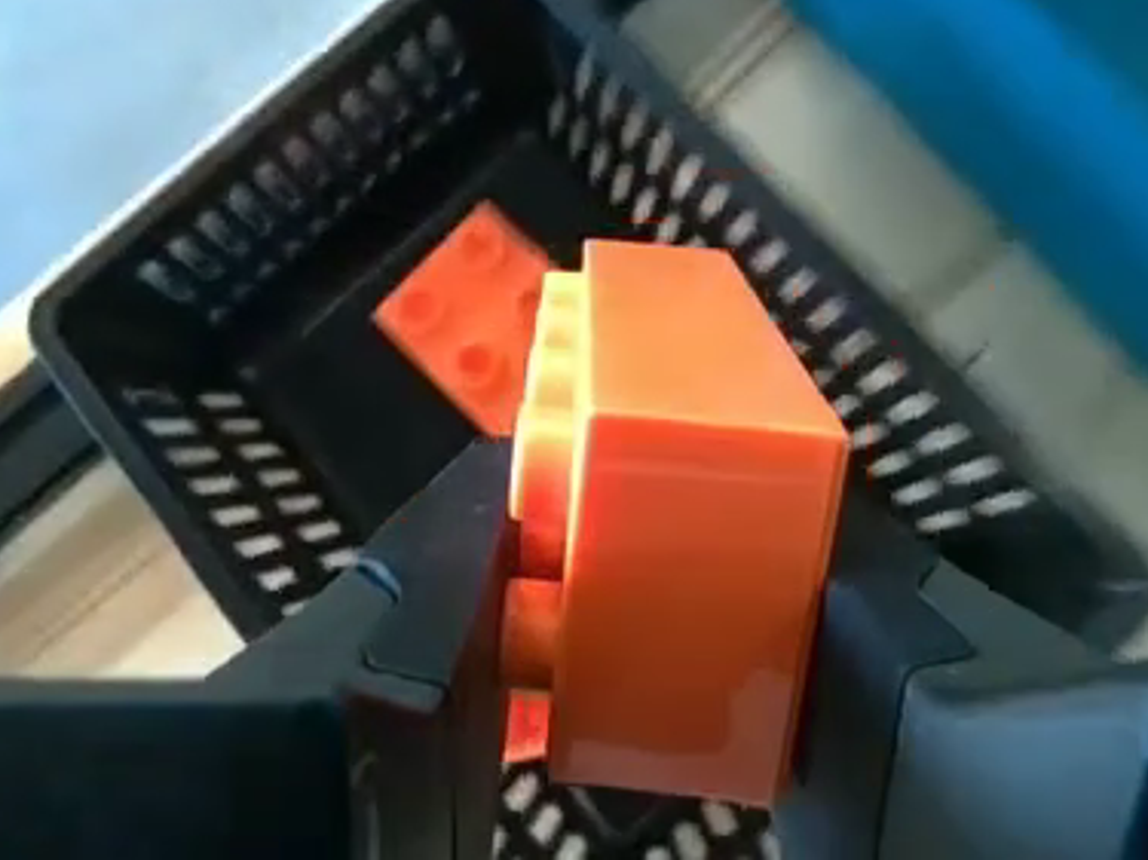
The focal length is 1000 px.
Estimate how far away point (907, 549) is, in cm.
7.8
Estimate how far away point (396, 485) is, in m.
0.21
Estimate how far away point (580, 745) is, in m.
0.08
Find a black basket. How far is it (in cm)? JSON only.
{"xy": [485, 96], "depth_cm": 20.7}
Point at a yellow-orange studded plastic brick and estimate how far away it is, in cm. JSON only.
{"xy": [684, 445], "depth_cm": 7.4}
